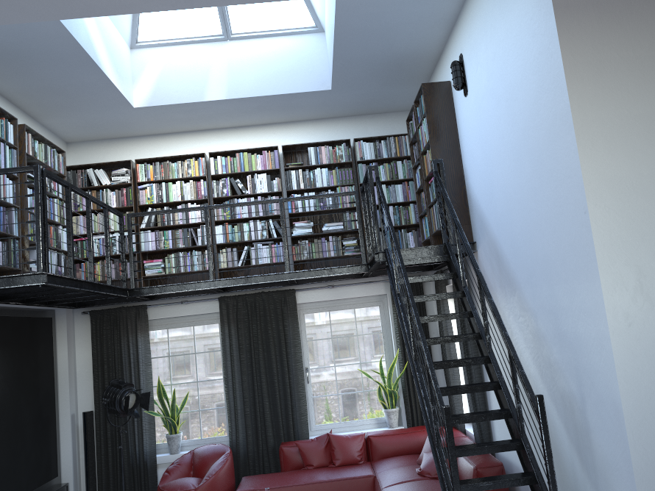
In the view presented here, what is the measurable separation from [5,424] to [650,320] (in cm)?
574

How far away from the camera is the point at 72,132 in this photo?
7917mm

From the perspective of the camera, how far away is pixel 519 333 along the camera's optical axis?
508cm

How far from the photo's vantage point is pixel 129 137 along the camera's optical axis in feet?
27.3

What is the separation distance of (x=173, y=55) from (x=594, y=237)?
5.42 meters

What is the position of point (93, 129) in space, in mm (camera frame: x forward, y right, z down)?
(7883, -2831, -1402)

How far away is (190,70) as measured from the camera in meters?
7.35

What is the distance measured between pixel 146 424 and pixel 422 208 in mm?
4080

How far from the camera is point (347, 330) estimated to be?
8194mm

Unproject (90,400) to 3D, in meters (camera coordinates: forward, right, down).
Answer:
(7.91, -2.82, 1.85)

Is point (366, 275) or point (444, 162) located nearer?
point (444, 162)

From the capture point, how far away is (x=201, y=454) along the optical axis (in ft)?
24.5

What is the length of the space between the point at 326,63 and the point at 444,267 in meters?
2.75

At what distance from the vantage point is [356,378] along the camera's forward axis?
8.12m

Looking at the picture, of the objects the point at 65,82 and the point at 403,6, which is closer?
the point at 403,6

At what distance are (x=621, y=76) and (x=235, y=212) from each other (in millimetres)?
5140

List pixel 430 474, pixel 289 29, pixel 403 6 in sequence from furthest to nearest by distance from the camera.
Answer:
1. pixel 289 29
2. pixel 430 474
3. pixel 403 6

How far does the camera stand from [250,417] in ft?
25.6

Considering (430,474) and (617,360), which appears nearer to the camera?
(617,360)

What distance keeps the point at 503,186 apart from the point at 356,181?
11.2ft

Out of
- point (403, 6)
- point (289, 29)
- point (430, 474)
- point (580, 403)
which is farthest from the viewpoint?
point (289, 29)

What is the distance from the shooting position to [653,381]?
11.3 feet

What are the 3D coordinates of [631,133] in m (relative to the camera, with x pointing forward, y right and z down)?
(3.62, 1.71, -0.63)
